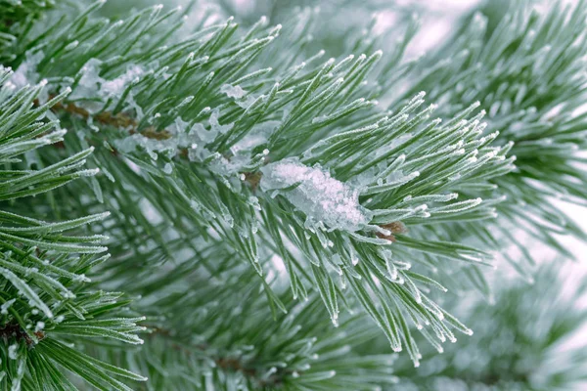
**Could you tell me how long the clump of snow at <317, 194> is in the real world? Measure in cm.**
Around 4.2 centimeters, longest side.

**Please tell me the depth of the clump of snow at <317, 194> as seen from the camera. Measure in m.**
Close to 0.344 meters.

